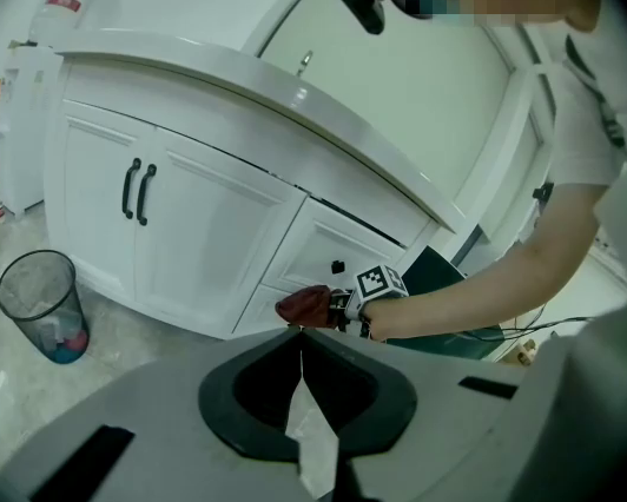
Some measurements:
If you measured from the camera, would the surface at column 310, row 296 or the surface at column 173, row 256 be closer?
Answer: the surface at column 173, row 256
the surface at column 319, row 105 vs the surface at column 323, row 162, which is further away
Answer: the surface at column 323, row 162
What's the distance to the white sink cabinet at column 199, row 238 from the camera position? Round it.
Answer: 29 cm
Depth estimate for the surface at column 434, row 190, please. Round it.
Answer: 30 cm
